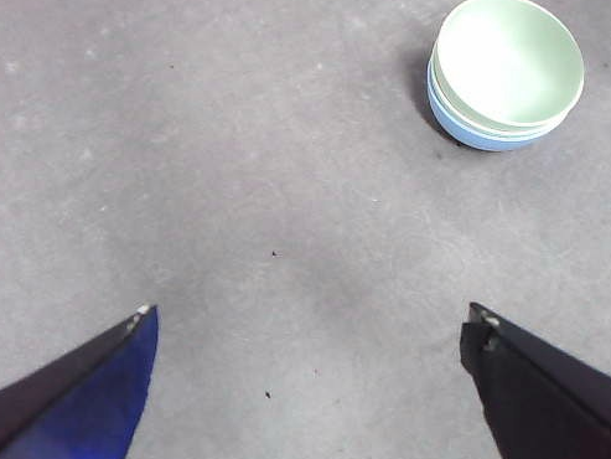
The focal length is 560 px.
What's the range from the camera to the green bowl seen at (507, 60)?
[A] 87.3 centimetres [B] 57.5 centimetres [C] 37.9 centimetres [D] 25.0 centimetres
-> B
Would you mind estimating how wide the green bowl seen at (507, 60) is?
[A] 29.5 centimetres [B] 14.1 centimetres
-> B
